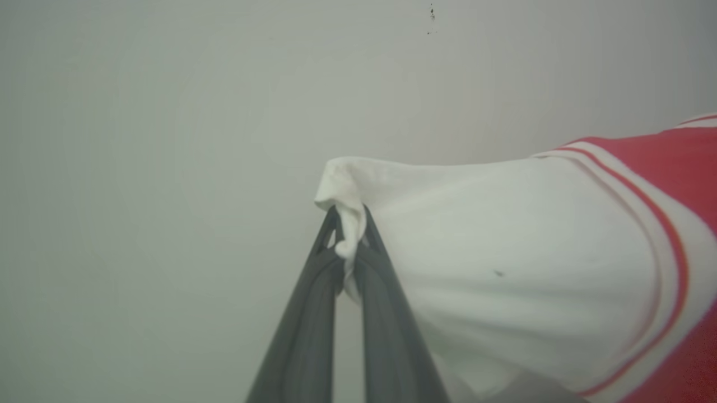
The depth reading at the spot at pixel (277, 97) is 0.379 m.
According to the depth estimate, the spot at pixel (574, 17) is 0.359 m from the camera.
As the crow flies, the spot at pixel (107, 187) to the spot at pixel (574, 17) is 0.672 m.
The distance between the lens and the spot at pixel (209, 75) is 0.357 m.
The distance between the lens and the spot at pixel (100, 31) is 0.320 m.
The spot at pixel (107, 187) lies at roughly 0.361 m from the camera.
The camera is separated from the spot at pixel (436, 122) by 0.421 m.
